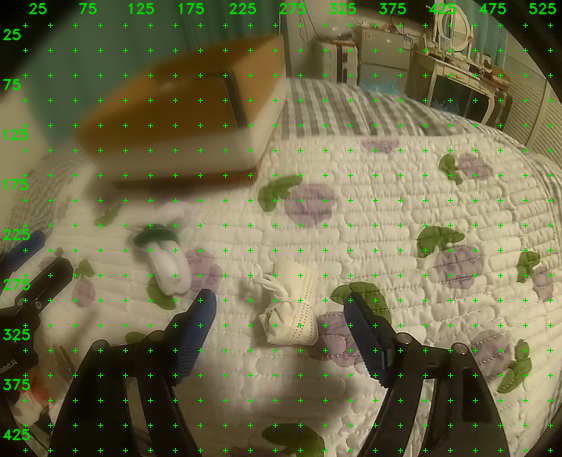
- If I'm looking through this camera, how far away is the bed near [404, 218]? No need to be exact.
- 16 cm
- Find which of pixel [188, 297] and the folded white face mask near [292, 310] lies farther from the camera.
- Pixel [188, 297]
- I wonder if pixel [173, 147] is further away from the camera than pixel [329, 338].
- Yes
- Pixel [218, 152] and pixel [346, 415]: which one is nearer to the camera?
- Pixel [346, 415]
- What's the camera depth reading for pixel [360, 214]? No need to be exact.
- 17 cm
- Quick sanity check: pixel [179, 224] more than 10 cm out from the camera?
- Yes
